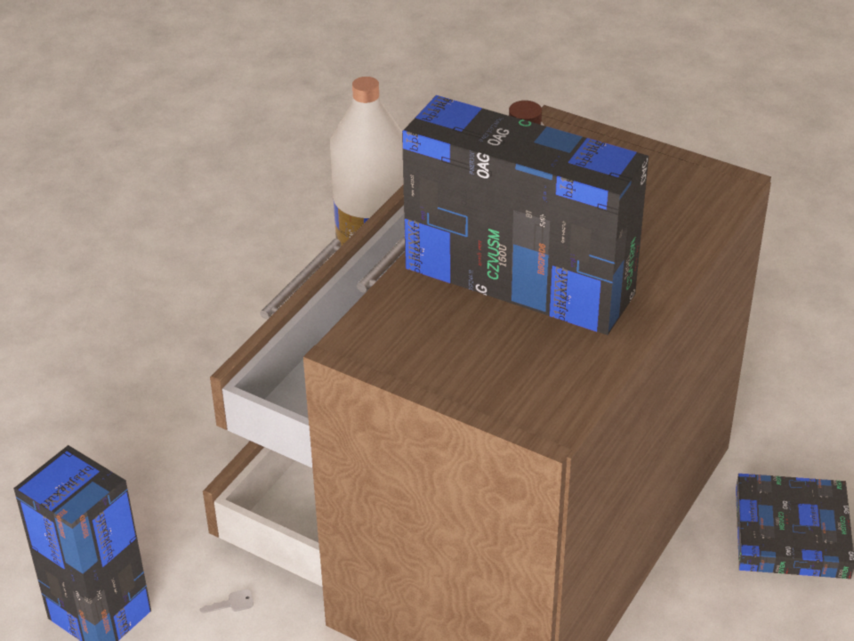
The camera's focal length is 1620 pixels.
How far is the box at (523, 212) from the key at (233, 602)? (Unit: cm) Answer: ~55 centimetres
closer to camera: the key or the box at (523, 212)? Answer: the box
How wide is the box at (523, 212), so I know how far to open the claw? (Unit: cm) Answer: ~21 centimetres
